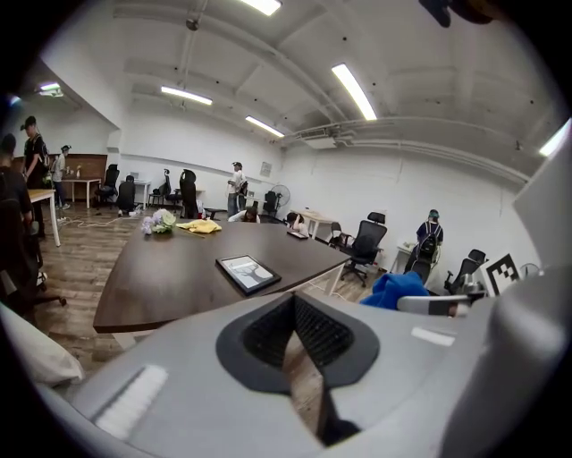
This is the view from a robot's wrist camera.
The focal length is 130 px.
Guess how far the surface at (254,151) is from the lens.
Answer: Around 444 cm.
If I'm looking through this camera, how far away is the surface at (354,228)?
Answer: Around 311 cm.
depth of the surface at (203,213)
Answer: Around 182 cm.
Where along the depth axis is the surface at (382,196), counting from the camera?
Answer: Around 270 cm.
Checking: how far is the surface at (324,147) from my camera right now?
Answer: Around 367 cm.
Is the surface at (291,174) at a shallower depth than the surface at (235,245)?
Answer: Nope.
